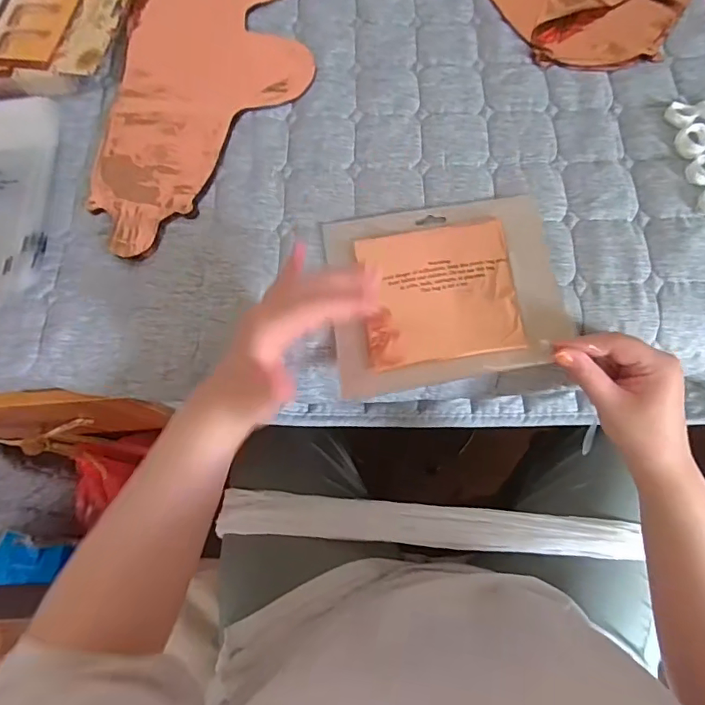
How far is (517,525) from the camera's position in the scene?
0.53 meters

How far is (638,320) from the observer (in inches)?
15.00

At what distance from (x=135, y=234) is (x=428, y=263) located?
0.26 meters

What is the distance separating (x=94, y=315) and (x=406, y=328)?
26.9 centimetres

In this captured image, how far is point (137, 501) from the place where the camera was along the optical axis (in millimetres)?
374

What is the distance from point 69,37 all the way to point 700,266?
660mm

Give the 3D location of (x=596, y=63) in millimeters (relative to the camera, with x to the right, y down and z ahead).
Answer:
(251, -295, 465)

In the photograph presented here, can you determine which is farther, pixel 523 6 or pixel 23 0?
pixel 23 0

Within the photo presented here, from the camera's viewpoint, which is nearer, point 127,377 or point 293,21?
point 127,377

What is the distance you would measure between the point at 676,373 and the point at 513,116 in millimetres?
293

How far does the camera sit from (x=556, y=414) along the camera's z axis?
0.55 m

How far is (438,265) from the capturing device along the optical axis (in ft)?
1.35

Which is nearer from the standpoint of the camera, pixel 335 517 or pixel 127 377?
pixel 127 377

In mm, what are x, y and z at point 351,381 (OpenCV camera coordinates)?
(4, 22, 394)

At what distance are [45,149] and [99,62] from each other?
0.11 meters

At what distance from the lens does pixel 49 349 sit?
0.45 meters

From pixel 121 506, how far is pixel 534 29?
57.7cm

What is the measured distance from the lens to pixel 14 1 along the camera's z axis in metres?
0.57

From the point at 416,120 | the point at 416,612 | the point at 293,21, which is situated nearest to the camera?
the point at 416,612

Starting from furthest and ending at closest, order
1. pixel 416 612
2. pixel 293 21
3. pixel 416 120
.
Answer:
pixel 293 21
pixel 416 120
pixel 416 612

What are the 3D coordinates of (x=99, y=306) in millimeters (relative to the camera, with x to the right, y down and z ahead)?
(-212, -40, 452)

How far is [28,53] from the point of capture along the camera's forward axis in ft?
1.78

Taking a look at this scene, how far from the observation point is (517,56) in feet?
1.60
